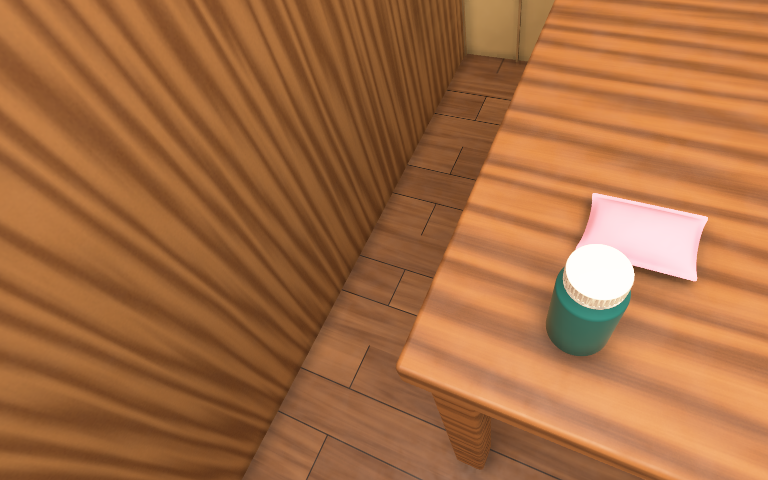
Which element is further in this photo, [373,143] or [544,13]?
[544,13]

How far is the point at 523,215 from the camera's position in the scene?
25.27 inches

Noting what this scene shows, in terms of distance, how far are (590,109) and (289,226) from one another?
690mm

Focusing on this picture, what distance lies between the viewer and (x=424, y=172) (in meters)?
1.672

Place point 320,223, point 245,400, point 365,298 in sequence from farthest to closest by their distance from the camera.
point 365,298 → point 320,223 → point 245,400

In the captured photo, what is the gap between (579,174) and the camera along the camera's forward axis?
660 mm

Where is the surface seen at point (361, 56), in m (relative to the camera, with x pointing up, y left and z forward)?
(0.465, 0.057, 1.220)

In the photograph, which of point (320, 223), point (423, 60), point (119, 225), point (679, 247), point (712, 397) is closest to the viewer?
point (712, 397)

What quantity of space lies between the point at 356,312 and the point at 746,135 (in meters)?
1.036

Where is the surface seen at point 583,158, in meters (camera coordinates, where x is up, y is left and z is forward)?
(0.114, -0.279, 0.673)

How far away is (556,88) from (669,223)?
297 mm

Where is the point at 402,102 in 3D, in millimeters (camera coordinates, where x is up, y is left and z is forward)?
(435, -59, 1525)

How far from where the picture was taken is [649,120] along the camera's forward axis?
2.254ft

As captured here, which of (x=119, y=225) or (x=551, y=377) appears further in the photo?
(x=119, y=225)

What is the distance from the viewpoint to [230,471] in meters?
1.182

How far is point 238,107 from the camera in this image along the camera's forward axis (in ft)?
2.868

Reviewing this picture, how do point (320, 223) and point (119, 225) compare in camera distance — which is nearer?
point (119, 225)

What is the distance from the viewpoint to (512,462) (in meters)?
1.149

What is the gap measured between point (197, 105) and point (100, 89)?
169 millimetres

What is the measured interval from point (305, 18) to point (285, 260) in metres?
0.534

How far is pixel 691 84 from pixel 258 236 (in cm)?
82.0

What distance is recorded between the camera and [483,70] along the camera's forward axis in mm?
1890

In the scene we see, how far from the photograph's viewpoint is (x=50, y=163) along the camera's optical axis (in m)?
0.603
